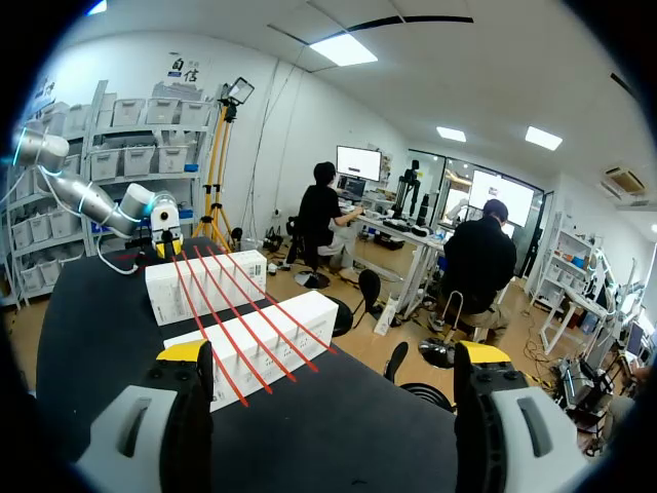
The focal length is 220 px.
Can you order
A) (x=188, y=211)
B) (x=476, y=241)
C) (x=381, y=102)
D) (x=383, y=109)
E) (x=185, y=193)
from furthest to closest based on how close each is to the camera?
1. (x=383, y=109)
2. (x=381, y=102)
3. (x=185, y=193)
4. (x=188, y=211)
5. (x=476, y=241)

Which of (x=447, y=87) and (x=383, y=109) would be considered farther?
(x=383, y=109)

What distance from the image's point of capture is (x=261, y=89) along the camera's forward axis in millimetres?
2057

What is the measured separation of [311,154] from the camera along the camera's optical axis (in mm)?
3136

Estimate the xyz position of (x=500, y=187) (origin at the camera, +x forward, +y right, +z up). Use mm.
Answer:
(1413, 1450, 558)

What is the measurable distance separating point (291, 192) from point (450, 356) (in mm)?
2903

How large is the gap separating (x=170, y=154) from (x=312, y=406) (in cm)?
192.1

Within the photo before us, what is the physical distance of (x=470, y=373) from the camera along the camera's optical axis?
2.48 inches

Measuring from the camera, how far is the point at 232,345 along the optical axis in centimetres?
22.9

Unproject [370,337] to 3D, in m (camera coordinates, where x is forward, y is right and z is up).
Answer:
(1.572, 0.280, -0.665)

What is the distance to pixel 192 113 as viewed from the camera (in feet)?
4.17

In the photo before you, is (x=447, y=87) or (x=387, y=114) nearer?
(x=447, y=87)

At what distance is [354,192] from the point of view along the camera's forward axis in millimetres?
2552

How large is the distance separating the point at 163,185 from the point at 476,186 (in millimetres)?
3087

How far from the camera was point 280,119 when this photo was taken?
247.7cm

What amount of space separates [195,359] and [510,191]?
2.10m

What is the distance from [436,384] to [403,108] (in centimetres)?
412.0

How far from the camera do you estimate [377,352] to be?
4.670 feet

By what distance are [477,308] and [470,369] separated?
1343 mm

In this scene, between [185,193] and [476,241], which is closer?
[476,241]

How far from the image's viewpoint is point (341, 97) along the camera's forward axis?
3051 mm

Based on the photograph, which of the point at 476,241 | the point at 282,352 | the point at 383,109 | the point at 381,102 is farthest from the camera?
the point at 383,109

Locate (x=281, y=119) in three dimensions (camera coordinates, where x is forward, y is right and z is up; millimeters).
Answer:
(2492, -710, 1793)
